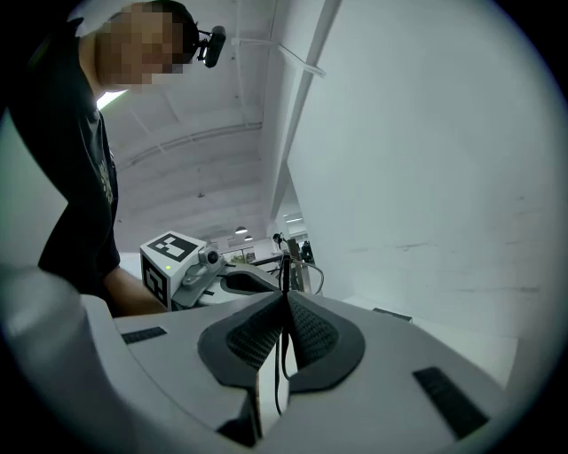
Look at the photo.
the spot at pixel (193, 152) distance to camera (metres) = 2.270
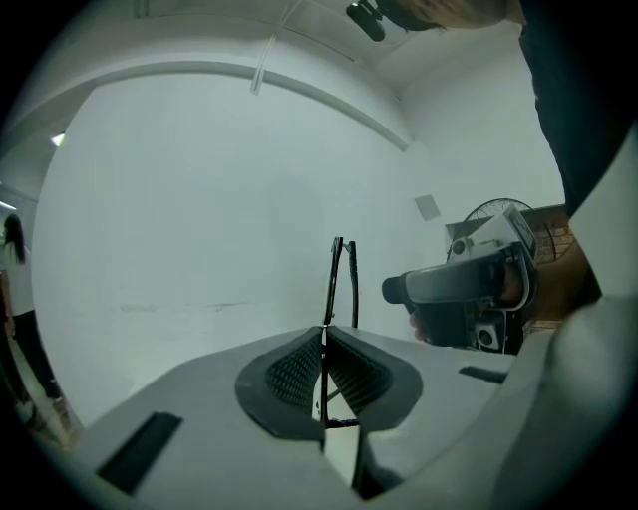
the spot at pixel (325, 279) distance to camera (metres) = 0.619
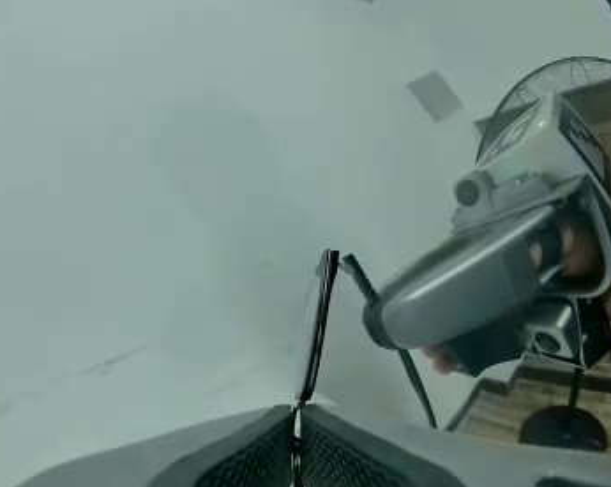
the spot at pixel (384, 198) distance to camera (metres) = 0.878
